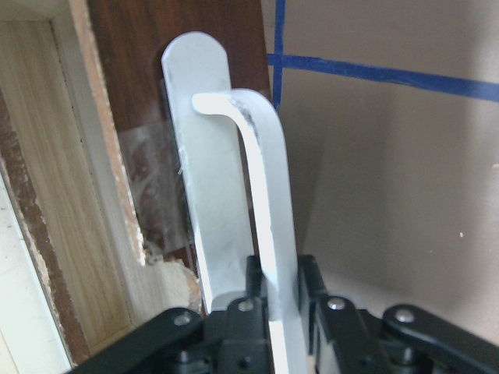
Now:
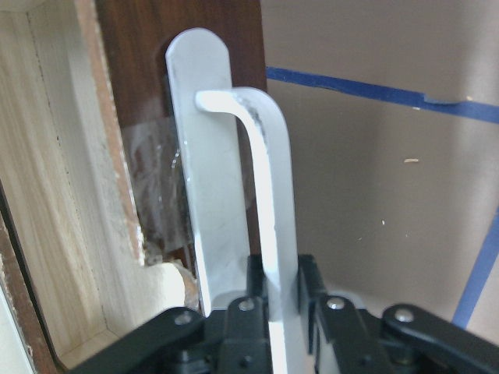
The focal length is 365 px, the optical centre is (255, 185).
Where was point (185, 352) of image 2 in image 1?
on the gripper
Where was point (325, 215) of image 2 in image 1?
[388, 223]
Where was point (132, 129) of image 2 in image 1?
moved
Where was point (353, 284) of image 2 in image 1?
[419, 298]
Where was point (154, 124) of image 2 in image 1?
moved
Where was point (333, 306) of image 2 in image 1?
on the gripper
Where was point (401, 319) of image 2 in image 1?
on the gripper
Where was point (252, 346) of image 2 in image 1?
on the gripper
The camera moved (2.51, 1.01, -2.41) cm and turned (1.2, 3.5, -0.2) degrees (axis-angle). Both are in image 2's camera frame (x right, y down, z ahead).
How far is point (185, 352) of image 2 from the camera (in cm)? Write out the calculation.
In image 1: it moves with the camera, so can't triangulate
Estimated depth ≈ 10.0 cm
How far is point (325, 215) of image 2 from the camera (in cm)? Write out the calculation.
In image 1: (388, 223)
Lens distortion: small
Without the rotation = (388, 223) rotated by (-1.2, -3.5, 0.2) degrees = (363, 230)
Shift in x = 363 - 325 = 38 px
Pixels from centre = 363 - 255 = 108 px
Depth = (focal length × move right - pixels from centre × move ahead) / shift = (365 × 2.51 - 108 × (-2.41)) / 38 = (916.15 - (-260.28)) / 38 = 1176.43 / 38 = 31.0 cm
